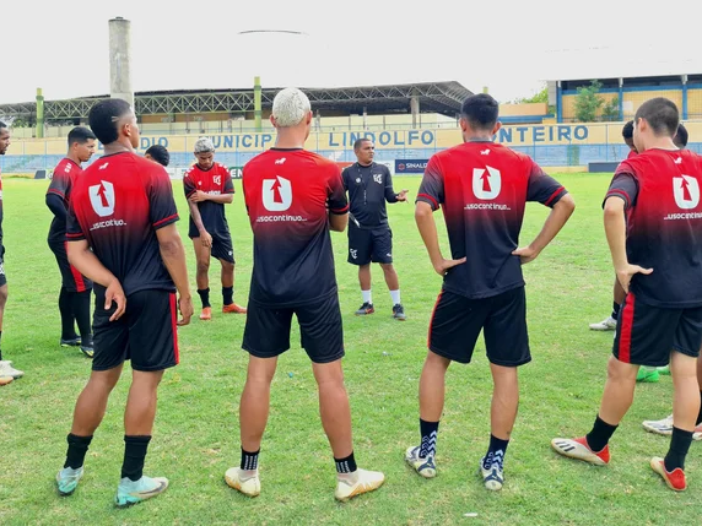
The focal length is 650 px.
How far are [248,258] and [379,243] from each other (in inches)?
211

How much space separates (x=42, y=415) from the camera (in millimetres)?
5224

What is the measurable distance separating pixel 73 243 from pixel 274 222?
127 cm

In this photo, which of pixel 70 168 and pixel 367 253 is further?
pixel 367 253

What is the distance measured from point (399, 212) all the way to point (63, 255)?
15.2m

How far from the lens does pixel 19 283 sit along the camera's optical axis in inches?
426

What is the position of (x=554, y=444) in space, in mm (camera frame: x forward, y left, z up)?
(4484, -1403, -1255)

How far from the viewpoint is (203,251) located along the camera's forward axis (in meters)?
8.68

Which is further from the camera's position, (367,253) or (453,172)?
(367,253)

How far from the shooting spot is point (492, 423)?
4.17 m

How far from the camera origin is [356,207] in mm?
8634

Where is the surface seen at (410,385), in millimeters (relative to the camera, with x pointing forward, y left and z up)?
(5795, -532, -1098)

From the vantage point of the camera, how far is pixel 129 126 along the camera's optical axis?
3939 mm

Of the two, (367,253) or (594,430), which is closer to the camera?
(594,430)

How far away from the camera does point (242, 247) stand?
14.5 m

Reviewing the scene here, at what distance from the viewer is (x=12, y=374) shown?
610 centimetres

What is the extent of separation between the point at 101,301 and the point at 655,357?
351 centimetres

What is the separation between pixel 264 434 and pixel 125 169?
7.14 feet

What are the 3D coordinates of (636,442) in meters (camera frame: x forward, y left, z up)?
(4.65, -2.04, -1.28)

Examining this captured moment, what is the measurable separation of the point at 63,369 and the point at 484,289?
4.47 m

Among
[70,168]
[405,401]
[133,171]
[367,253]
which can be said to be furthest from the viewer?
[367,253]

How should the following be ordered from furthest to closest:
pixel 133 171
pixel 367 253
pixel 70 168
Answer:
1. pixel 367 253
2. pixel 70 168
3. pixel 133 171

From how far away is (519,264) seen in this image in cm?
413
